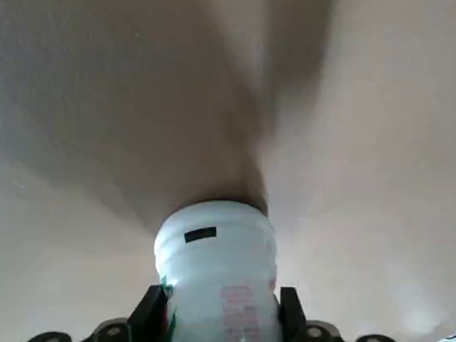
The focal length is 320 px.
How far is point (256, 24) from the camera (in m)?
0.086
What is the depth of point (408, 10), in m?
0.089
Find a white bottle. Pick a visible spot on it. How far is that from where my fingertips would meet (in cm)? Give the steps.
Where the fingertips would meet: at (224, 300), depth ~ 15.6 cm
White bottle: at (215, 246), depth ~ 13.9 cm
Ahead = object depth - fingertip depth = 13.9 - 15.6 = -1.7 cm
Right of the fingertips ~ -0.3 cm
Down from the fingertips ~ -2.9 cm
Distance = sqrt(ahead**2 + right**2 + down**2) = sqrt((-1.7)**2 + (-0.3)**2 + (-2.9)**2) = 3.4 cm
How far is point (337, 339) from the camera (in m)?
0.108
